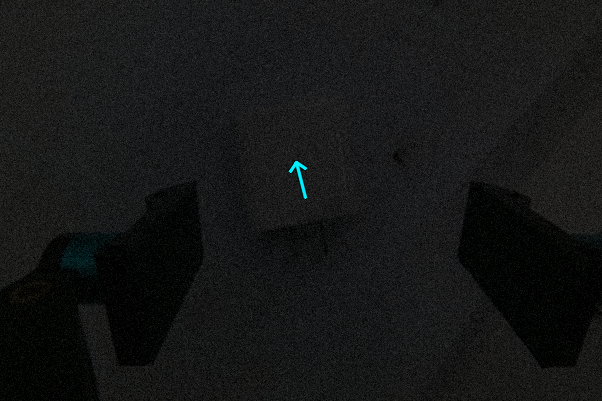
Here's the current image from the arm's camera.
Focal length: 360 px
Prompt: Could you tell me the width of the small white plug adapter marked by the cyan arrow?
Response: Roughly 0.045 metres.

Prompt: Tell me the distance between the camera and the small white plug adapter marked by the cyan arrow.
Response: Roughly 0.144 metres.

